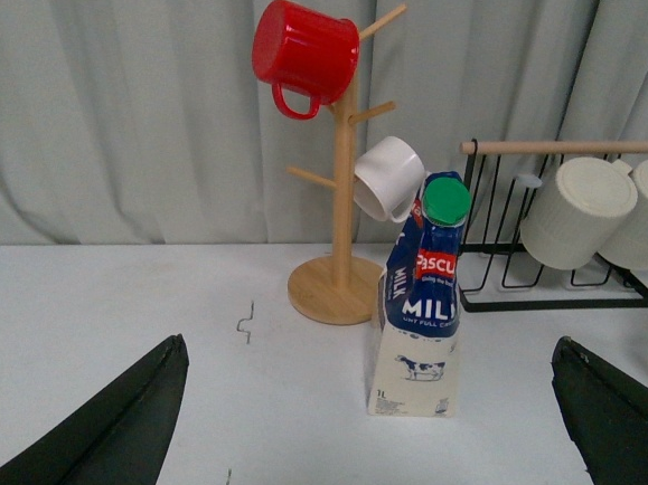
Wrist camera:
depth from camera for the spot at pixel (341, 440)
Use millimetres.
368 mm
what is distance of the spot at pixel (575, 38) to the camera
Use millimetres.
485 mm
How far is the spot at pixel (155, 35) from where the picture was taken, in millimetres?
454 mm
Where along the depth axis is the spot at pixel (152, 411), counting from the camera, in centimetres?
8.2 cm
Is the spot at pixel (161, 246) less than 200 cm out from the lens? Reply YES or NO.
YES
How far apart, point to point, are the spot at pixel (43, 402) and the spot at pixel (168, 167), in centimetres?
28.4 cm
